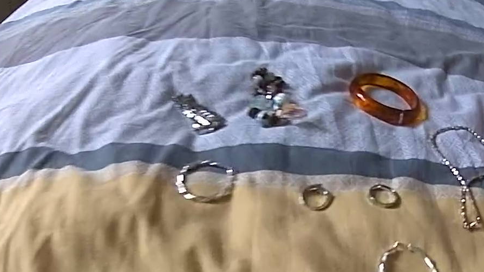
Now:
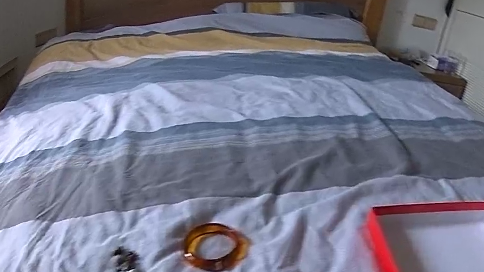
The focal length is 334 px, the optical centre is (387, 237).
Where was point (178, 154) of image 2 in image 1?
[321, 9]
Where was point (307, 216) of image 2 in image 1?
[483, 102]
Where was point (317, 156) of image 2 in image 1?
[477, 53]
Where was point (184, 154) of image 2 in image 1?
[329, 10]
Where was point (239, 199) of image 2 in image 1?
[407, 63]
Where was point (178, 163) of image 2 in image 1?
[326, 15]
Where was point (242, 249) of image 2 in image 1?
[421, 111]
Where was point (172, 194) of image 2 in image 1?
[327, 37]
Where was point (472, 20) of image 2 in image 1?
out of view
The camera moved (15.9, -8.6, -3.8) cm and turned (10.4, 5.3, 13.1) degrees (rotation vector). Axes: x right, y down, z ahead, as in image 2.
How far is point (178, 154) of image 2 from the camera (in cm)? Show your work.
In image 1: (321, 9)
Lens distortion: too large to triangulate
Depth: about 48.0 cm
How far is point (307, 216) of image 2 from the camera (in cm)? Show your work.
In image 1: (483, 102)
Lens distortion: too large to triangulate
Depth: about 44.7 cm
